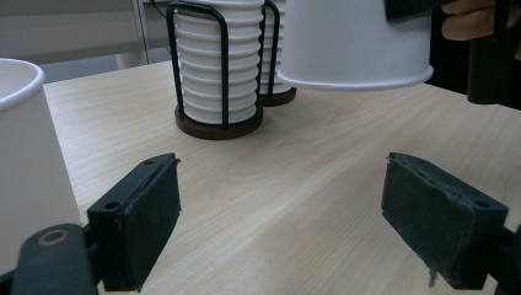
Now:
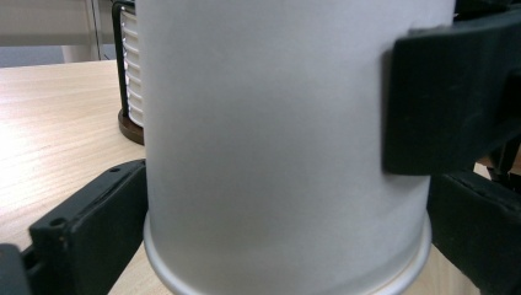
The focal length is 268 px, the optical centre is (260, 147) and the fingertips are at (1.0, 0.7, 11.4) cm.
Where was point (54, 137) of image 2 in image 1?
[123, 134]
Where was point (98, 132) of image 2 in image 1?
[159, 128]
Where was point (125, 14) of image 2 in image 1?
[178, 16]
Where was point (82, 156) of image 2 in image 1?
[148, 150]
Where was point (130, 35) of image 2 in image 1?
[183, 35]
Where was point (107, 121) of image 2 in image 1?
[166, 117]
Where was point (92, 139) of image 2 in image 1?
[155, 135]
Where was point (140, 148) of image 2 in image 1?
[196, 140]
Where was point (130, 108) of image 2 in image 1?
[185, 104]
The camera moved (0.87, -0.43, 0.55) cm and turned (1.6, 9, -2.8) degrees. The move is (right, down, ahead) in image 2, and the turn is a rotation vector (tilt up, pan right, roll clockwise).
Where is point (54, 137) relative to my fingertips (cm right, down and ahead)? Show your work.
Same point in image 1: (123, 134)
Lens distortion: small, but the point shifts too little to triangulate reliably
Depth ≈ 25.6 cm
Right of the camera ≈ -19.9 cm
Down from the camera ≈ -1.0 cm
Offset = (right, down, depth) − fingertips = (-19.9, -1.0, 25.6) − (1.0, 0.7, 11.4) = (-20.9, -1.7, 14.2) cm
Would the fingertips close on that exact spot? no
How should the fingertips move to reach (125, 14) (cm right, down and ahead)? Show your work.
Same point in image 1: (178, 16)
Lens distortion: small
With the camera's turn undone = (178, 16) rotated by (-1.6, -9, 2.8) degrees = (138, 12)
Shift in x = 138 − 125 = 13 px
Pixels from centre = 138 − 260 = -122 px
Depth = (focal length × move right − pixels from centre × move ahead) / shift = (268 × 0.87 − (-122) × 0.55) / 13 = (233.16 − (-67.1)) / 13 = 300.26 / 13 = 23.1 cm
Right of the camera ≈ -11.8 cm
Down from the camera ≈ -11.7 cm
Offset = (right, down, depth) − fingertips = (-11.8, -11.7, 23.1) − (1.0, 0.7, 11.4) = (-12.8, -12.4, 11.7) cm
Would the fingertips close on that exact spot? no
